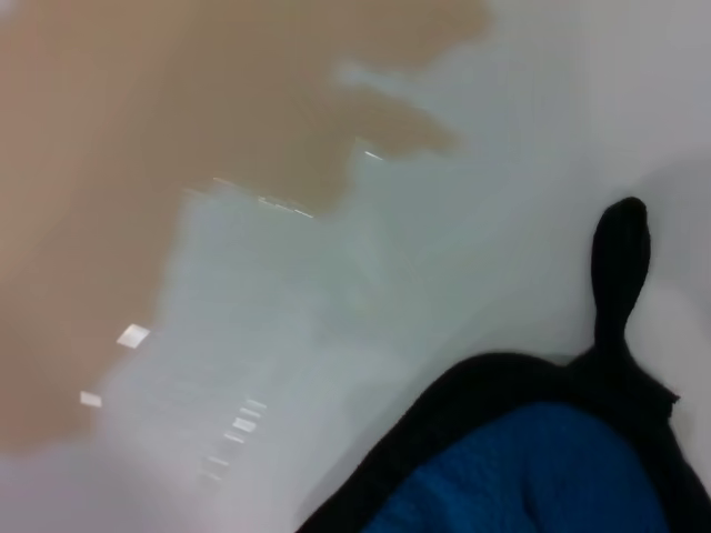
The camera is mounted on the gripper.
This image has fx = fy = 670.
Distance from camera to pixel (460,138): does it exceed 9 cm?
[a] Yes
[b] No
a
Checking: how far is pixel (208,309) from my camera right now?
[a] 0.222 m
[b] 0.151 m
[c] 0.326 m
a
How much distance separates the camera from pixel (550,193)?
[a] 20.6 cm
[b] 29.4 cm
a
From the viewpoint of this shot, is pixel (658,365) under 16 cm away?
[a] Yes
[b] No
b
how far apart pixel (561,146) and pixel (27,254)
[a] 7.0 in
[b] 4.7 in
a
